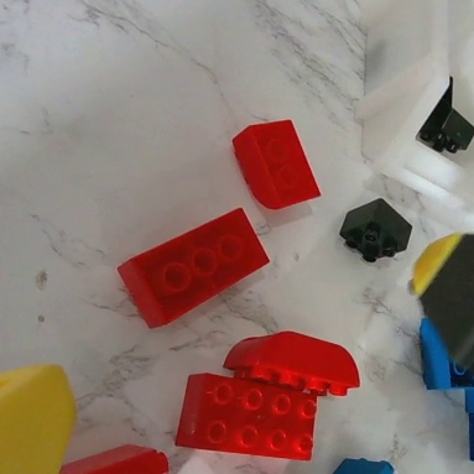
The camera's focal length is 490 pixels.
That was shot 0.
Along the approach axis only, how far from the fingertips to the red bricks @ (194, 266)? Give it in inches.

4.6 in.

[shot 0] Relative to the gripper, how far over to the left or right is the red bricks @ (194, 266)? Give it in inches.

2.2 in to the left.

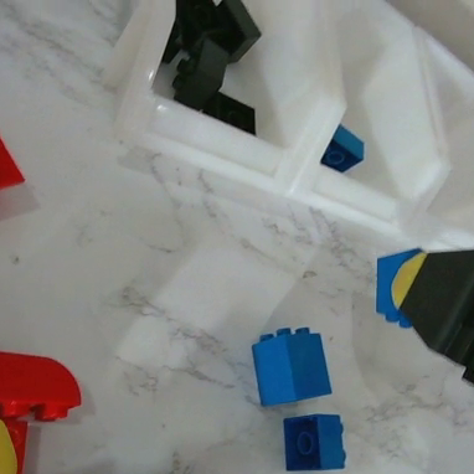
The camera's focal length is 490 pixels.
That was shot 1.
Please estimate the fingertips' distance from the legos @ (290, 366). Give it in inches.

7.4 in.

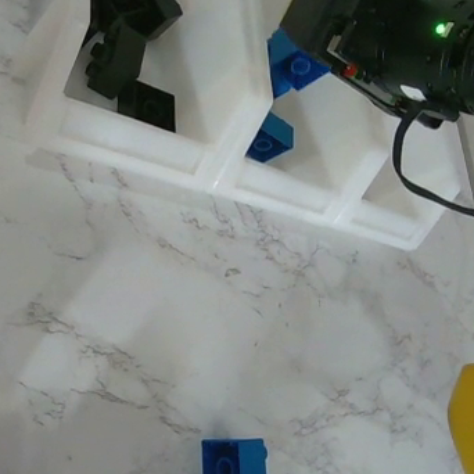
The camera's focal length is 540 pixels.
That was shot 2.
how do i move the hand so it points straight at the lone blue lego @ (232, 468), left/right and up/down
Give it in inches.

1.2 in to the right, 7.4 in down.

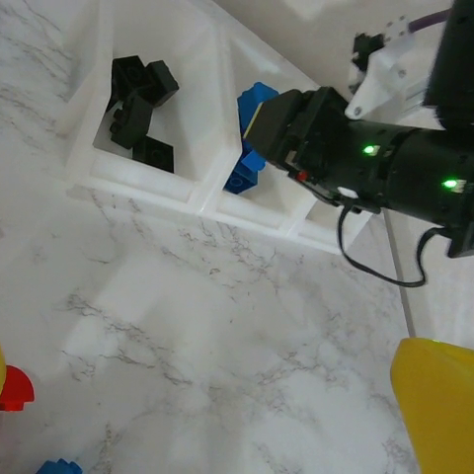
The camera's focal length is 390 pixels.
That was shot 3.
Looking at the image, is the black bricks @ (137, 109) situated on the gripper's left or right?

Left.

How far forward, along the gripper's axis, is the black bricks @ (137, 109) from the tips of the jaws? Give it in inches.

10.4 in.

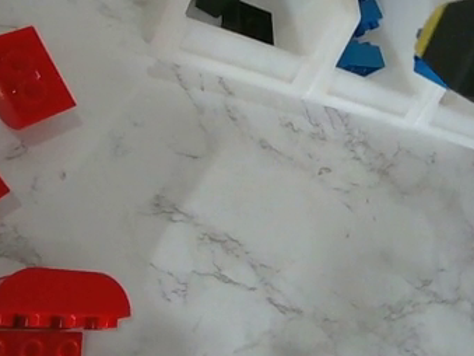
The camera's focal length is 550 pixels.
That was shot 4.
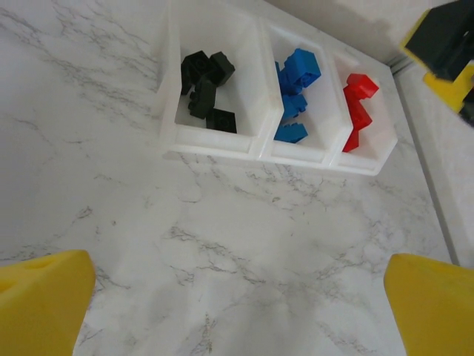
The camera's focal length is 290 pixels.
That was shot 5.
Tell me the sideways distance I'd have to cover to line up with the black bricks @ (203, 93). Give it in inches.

1.7 in to the left.

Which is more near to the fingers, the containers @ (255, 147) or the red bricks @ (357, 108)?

The containers.

